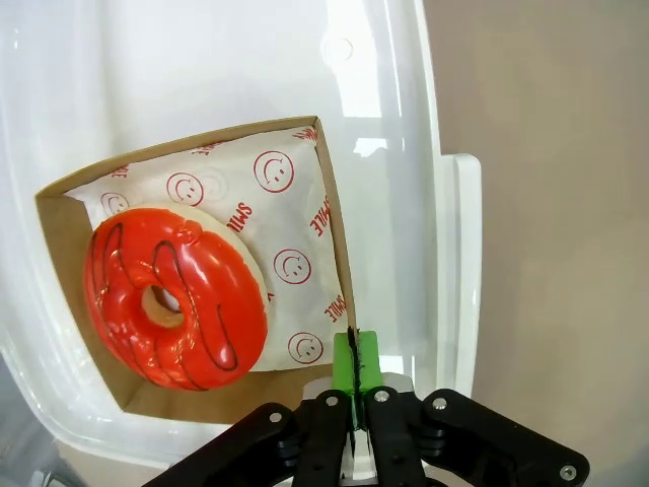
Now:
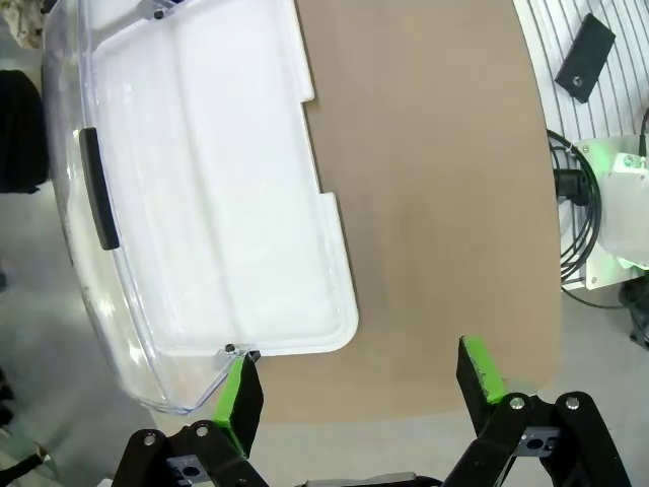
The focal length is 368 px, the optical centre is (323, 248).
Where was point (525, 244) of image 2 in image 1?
out of view
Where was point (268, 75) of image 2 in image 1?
out of view
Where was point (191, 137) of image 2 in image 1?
[118, 17]
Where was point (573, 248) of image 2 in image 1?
out of view
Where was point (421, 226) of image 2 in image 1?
[594, 247]
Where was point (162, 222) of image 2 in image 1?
hidden
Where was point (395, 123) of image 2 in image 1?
[578, 43]
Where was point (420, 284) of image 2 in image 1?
[566, 346]
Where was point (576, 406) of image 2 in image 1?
on the gripper
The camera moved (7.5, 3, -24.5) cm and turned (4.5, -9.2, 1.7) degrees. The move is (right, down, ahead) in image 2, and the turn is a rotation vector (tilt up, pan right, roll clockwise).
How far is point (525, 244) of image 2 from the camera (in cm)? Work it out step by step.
In image 1: out of view, so can't triangulate
Estimated depth ≈ 37.1 cm
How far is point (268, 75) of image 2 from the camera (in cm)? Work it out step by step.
In image 1: out of view, so can't triangulate
Estimated depth ≈ 37.2 cm
